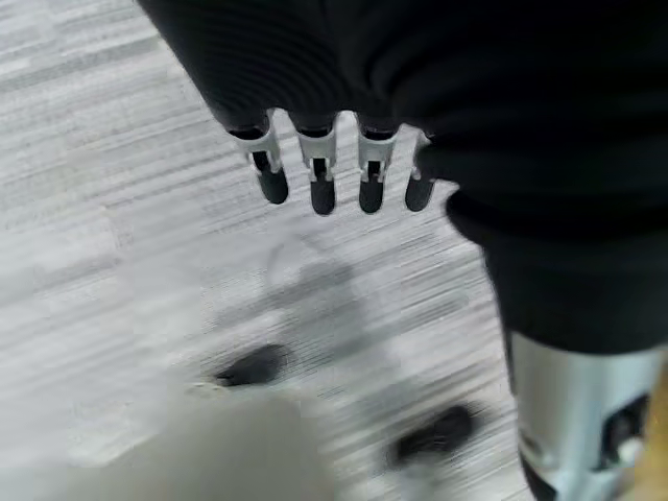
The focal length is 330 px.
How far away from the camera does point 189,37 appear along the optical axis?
0.069 m

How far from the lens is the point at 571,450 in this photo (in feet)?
0.251

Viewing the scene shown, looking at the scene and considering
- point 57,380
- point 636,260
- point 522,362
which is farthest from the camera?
point 57,380

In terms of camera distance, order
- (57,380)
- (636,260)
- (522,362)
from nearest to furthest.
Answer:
1. (636,260)
2. (522,362)
3. (57,380)

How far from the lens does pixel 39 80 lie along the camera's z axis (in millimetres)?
500

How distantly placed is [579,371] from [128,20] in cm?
71.5

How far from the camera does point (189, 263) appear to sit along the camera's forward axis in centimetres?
50.2

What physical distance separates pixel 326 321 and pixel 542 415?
1.489ft

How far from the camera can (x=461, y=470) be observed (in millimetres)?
536

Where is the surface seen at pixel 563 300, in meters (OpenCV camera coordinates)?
(0.041, 0.006, 0.060)

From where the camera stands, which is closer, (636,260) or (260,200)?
(636,260)

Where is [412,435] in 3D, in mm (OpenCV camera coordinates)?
(116, 271, 533)

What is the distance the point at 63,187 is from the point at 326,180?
523 mm

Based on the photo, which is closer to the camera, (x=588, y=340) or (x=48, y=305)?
(x=588, y=340)

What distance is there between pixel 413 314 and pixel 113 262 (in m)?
0.473

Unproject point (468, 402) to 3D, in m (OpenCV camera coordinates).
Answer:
(0.209, 0.220, 0.541)

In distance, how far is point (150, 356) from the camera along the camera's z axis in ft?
1.612

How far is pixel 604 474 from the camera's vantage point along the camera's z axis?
0.077m

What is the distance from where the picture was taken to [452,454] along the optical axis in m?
0.537

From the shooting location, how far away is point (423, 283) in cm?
54.2

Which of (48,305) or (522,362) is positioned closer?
(522,362)

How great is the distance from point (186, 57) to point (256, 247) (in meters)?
0.449

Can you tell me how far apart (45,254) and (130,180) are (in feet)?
0.545
